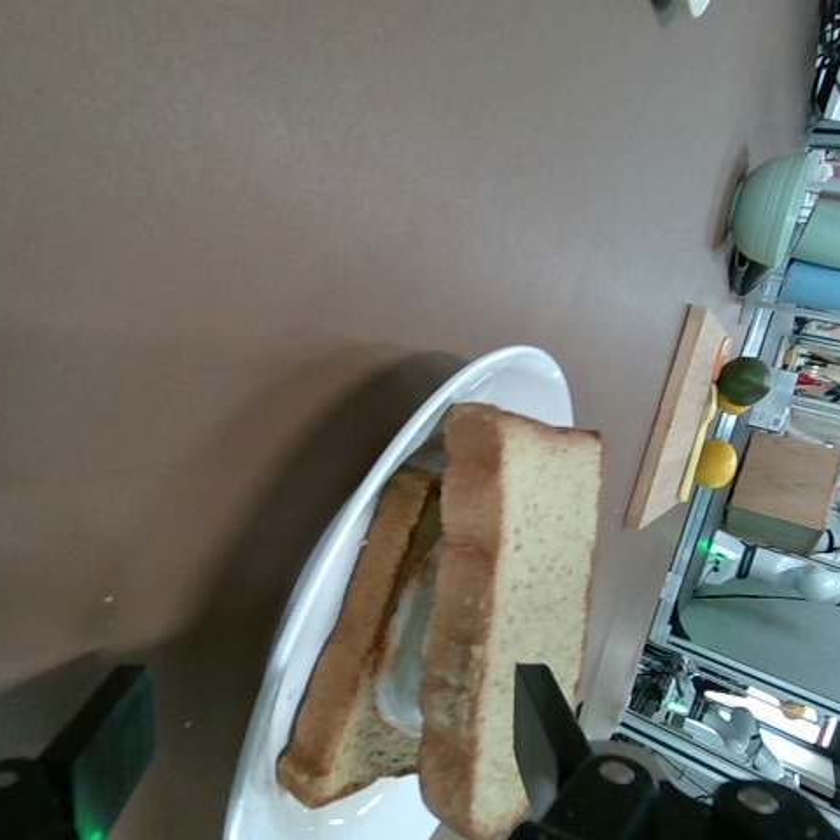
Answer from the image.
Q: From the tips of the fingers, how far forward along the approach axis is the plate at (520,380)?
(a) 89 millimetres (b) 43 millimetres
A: (a) 89 millimetres
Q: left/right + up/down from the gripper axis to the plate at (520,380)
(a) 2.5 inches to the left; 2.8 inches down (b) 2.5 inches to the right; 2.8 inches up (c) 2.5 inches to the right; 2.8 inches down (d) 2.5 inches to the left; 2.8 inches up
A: (b) 2.5 inches to the right; 2.8 inches up
